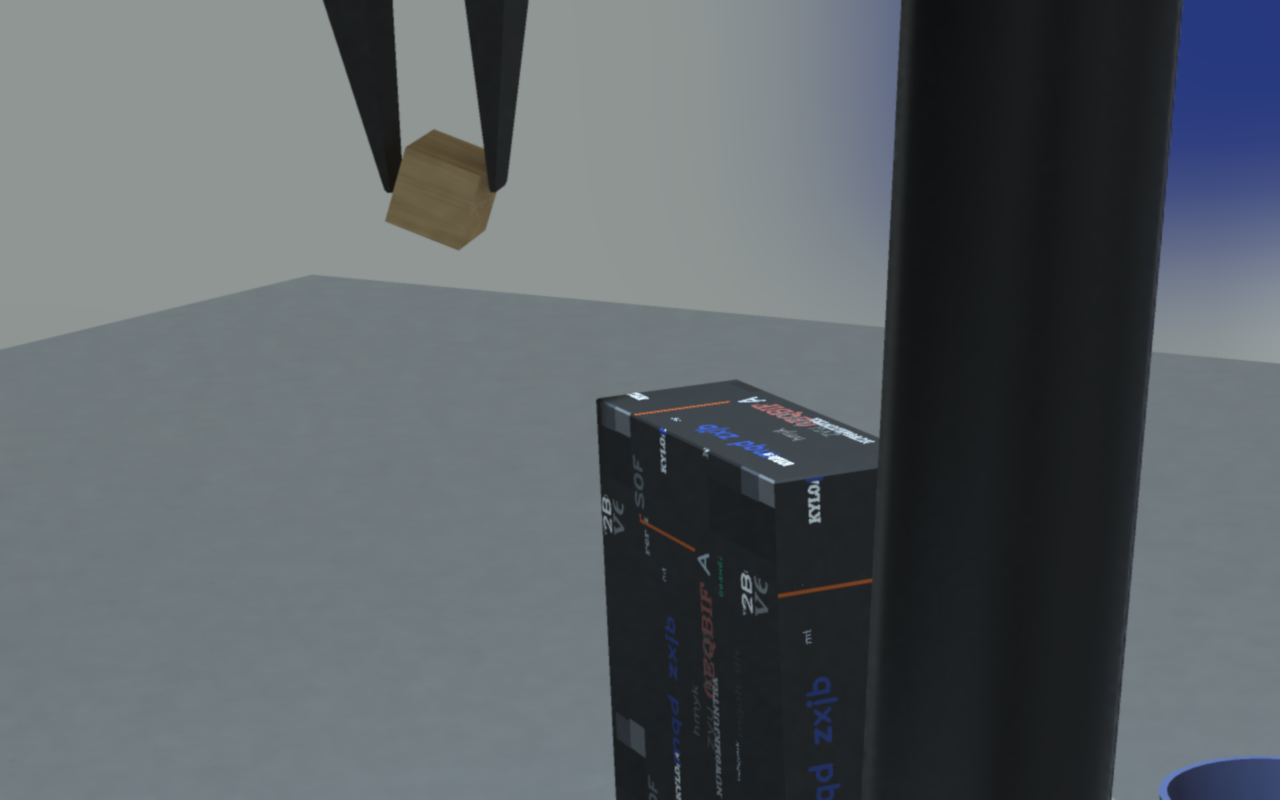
Depth to the cube @ (x=442, y=190), please.
(a) 111.7 centimeters
(b) 69.5 centimeters
(c) 179.5 centimeters
(d) 43.2 centimeters

a

From this vantage point, how far off is point (x=598, y=621)?
(a) 757.7 centimeters
(b) 429.5 centimeters
(c) 243.4 centimeters
(d) 1336.8 centimeters

b

By what amount is point (x=360, y=530) deeper than point (x=376, y=153)?
(a) 145.1 centimeters
(b) 233.1 centimeters
(c) 90.3 centimeters
(d) 374.5 centimeters

d

Point (x=960, y=282) is how far from the camera?
(a) 306.8 centimeters
(b) 101.5 centimeters
(c) 58.4 centimeters
(d) 176.4 centimeters

c

How much distance lies between the cube @ (x=442, y=190) and point (x=866, y=414), point to point?
(a) 446.1 centimeters
(b) 835.6 centimeters
(c) 238.2 centimeters

a

Looking at this photo, is point (x=666, y=748) farther from the camera than point (x=1037, y=601)?
(a) Yes
(b) No

a

